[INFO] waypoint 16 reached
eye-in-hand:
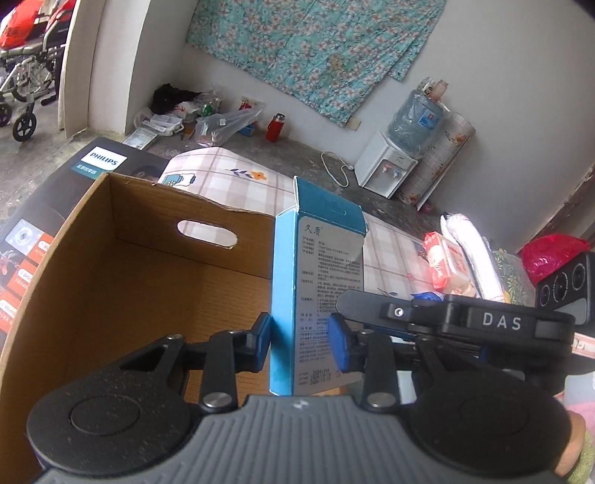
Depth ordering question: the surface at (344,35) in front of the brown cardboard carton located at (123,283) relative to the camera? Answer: no
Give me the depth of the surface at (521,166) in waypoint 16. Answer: 171.9cm
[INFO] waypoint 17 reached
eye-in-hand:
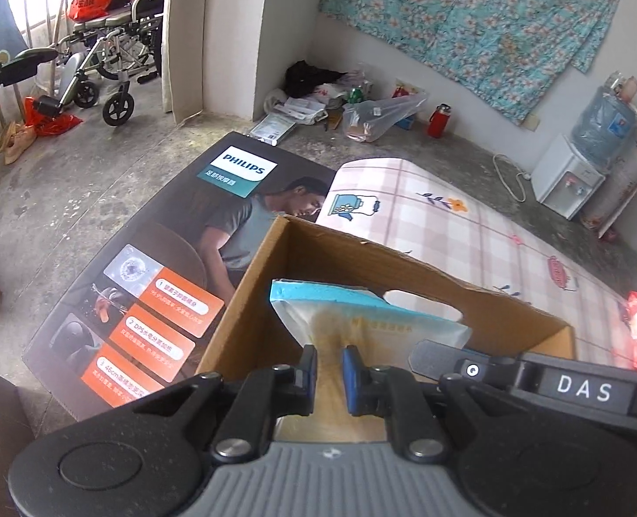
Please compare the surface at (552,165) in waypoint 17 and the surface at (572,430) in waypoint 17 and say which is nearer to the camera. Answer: the surface at (572,430) in waypoint 17
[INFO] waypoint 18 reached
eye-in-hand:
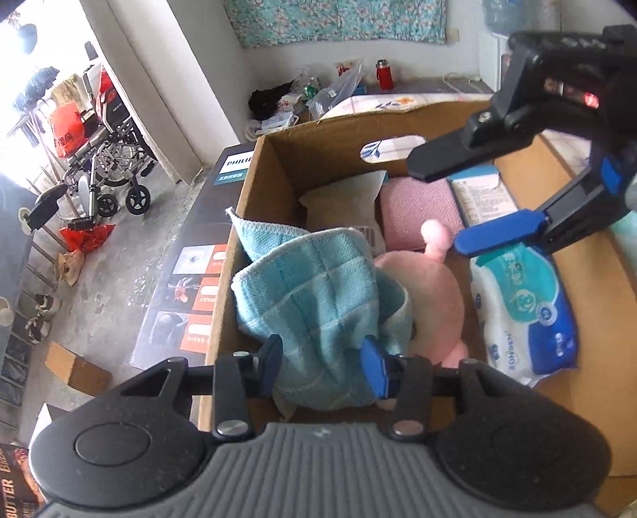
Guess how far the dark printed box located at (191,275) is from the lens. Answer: 44.1cm
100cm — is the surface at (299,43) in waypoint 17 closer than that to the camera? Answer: no
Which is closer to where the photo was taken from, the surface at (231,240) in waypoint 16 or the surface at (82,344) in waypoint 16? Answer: the surface at (82,344) in waypoint 16
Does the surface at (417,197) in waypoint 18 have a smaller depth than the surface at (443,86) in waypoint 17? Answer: yes
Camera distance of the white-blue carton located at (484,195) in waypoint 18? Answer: 28.8cm
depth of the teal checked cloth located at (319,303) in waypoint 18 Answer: 18.7cm
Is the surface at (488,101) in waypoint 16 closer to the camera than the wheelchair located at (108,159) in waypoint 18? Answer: no
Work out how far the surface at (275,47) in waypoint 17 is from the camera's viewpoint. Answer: 120.8cm
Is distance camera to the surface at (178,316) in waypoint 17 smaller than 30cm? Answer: no
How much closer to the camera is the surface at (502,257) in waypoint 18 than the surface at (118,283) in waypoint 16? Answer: 8.0cm
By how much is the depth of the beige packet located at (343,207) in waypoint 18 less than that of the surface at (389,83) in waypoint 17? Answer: 123.5cm
